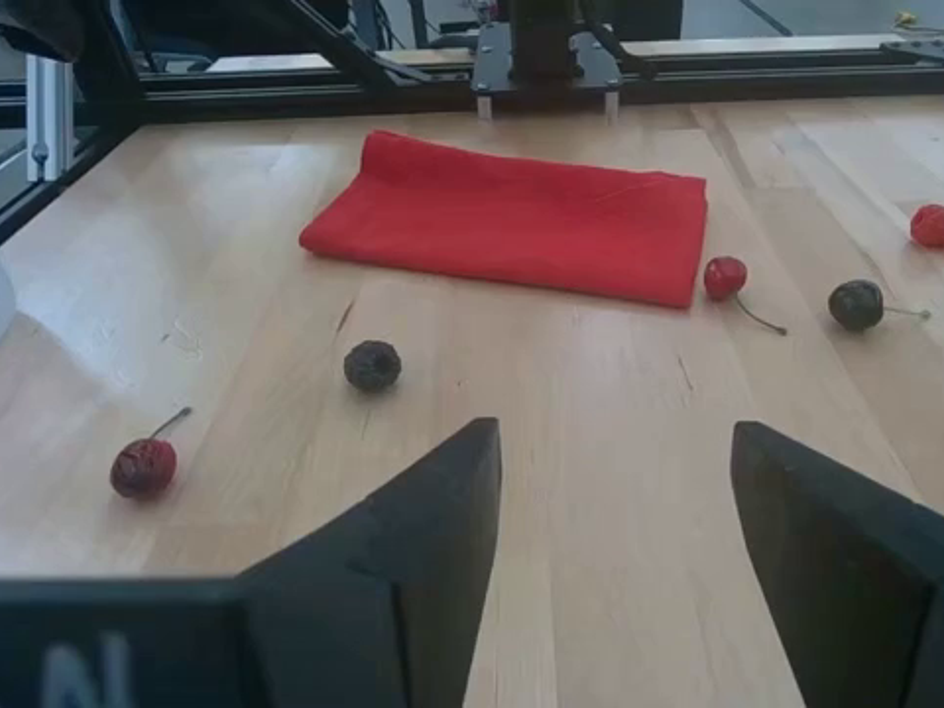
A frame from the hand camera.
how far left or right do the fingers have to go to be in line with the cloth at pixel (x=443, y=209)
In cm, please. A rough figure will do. 9 cm left.
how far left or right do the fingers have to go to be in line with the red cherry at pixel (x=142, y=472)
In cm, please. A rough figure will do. 17 cm left.
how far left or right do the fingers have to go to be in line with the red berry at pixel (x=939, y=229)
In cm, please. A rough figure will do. 21 cm right.
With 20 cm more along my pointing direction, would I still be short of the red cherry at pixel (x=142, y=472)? No.
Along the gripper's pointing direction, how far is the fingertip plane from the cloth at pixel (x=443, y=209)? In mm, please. 306 mm.
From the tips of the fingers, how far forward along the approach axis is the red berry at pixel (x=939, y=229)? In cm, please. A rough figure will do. 28 cm.
